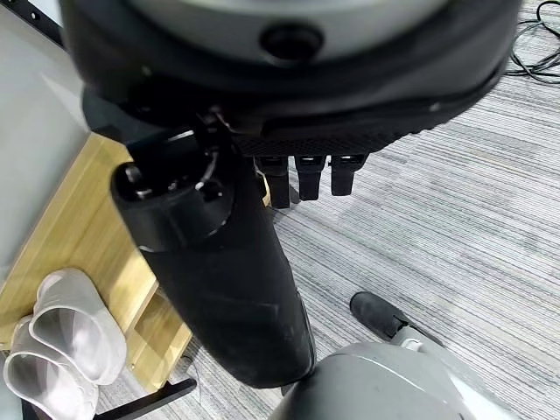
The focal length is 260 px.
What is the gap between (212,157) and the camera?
0.061 metres

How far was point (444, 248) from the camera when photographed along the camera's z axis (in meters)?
0.558

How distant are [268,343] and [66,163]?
0.533m

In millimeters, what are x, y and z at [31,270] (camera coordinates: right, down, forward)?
(-454, 97, 483)

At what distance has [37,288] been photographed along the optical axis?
1.639 ft

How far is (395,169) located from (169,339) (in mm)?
641

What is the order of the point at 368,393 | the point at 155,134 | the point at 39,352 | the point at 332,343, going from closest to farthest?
1. the point at 155,134
2. the point at 368,393
3. the point at 39,352
4. the point at 332,343

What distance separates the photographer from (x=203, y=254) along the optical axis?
6.4 centimetres

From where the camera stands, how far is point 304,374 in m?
0.103

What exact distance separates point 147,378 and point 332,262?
0.480 m

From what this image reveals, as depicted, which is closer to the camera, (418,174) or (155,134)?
(155,134)

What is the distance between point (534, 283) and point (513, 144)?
289 millimetres

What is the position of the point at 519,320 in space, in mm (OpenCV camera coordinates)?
(445, 192, 490)

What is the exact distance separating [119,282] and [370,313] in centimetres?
48.1

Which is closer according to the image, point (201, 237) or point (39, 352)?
point (201, 237)

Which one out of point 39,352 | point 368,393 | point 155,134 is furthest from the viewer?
point 39,352

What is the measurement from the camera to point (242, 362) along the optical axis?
3.30 inches

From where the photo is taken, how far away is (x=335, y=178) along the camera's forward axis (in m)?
0.144

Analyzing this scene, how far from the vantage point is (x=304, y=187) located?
15.5cm

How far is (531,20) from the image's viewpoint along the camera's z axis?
1.986ft

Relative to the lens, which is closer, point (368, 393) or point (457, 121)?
point (368, 393)

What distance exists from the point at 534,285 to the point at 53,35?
86.4cm

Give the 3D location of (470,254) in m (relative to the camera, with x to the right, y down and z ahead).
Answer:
(0.389, 0.074, 0.542)
